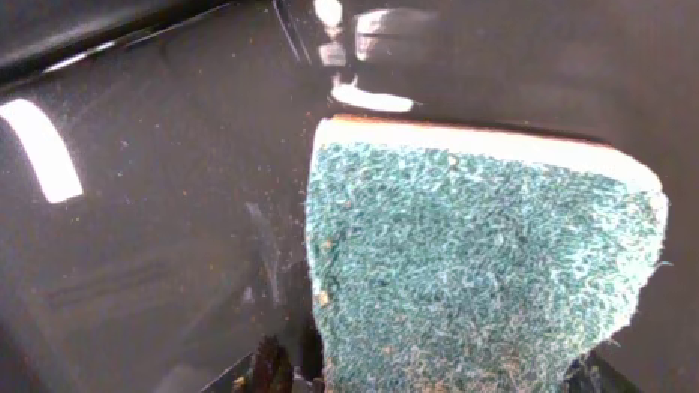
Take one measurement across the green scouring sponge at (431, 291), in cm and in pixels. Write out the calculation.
Real span: about 5.2 cm
Edge pixels: (314, 290), (638, 293)
Apparent span = sqrt((638 - 314)^2 + (293 - 290)^2) = 324 px
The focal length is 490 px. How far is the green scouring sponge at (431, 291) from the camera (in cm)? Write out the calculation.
Depth = focal length * real span / apparent span = 490 * 5.2 / 324 = 7.9 cm
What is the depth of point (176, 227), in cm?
10.2
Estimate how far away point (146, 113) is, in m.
0.10
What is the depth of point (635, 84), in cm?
10.5
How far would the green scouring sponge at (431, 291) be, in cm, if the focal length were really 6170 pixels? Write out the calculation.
Depth = focal length * real span / apparent span = 6170 * 5.2 / 324 = 99.0 cm
